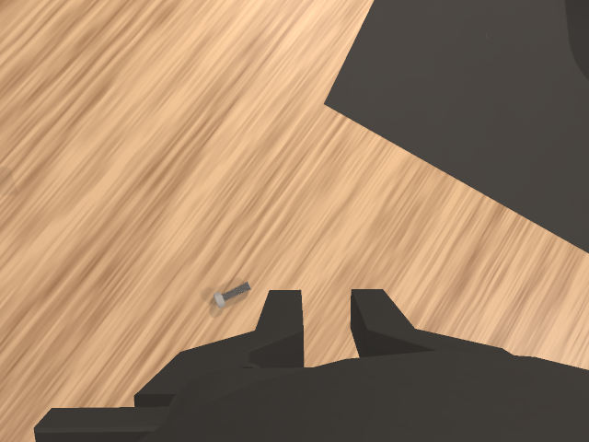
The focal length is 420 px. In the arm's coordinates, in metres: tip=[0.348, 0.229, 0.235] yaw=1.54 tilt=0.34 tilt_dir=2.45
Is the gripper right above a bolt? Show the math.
Bolt: at (230, 294)
Going straight down, the gripper lands at: (262, 281)
Offset right in the image ≈ -0.021 m
Offset up in the image ≈ -0.007 m
Image right, in the arm's axes = (cos(yaw), sin(yaw)) = (cos(1.54), sin(1.54)) = (0.031, 1.000)
Image up, in the arm's axes = (-sin(yaw), cos(yaw)) = (-1.000, 0.031)
Move = offset right × image right + offset up × image up = -0.021 × (0.031, 1.000) + (-0.007) × (-1.000, 0.031) = (0.006, -0.021) m
New position = tip + move = (0.348, 0.229) + (0.006, -0.021) = (0.354, 0.208) m
Distance to move = √(0.006² + (-0.021)²) = 0.022 m
Lined up (within 0.02 m)? 0.022 ≥ 0.02, so no
